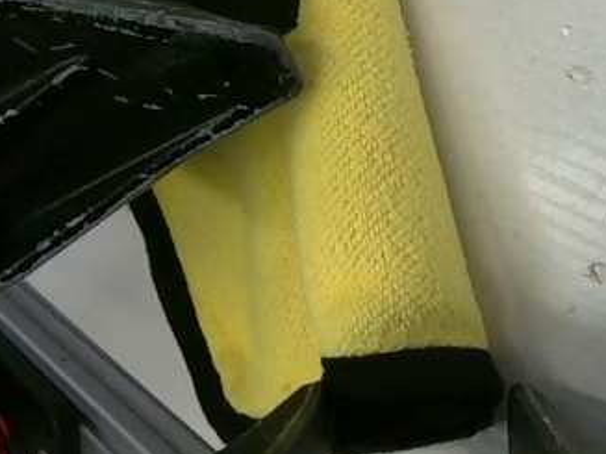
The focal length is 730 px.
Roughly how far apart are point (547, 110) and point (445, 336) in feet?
0.16

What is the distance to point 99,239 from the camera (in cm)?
29.8

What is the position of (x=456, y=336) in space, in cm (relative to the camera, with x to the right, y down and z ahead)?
(3.1, 2.2, 14.4)

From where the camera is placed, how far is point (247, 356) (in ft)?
0.63

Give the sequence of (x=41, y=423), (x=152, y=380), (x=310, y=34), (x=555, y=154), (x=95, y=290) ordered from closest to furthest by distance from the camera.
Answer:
1. (x=555, y=154)
2. (x=310, y=34)
3. (x=152, y=380)
4. (x=95, y=290)
5. (x=41, y=423)

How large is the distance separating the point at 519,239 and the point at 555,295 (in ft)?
0.04

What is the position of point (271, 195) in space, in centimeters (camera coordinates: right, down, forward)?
(-0.7, -0.7, 17.4)

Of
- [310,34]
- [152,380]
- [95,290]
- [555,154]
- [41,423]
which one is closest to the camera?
[555,154]

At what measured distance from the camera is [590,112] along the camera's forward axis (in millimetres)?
126

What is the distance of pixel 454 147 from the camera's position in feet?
0.50

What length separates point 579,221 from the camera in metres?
0.13

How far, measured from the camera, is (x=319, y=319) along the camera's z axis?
0.501 feet

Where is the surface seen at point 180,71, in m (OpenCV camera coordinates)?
(-0.021, -0.028, 0.141)

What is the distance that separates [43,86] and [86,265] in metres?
0.18

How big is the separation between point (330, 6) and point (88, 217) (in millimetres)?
64

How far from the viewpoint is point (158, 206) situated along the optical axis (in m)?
0.21

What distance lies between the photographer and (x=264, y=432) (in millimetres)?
112

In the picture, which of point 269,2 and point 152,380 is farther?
point 152,380

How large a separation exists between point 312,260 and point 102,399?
0.659ft

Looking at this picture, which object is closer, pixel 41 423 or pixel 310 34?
pixel 310 34

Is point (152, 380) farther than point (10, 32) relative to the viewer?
Yes

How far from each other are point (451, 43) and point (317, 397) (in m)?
0.07

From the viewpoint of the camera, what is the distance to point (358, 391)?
0.14 metres
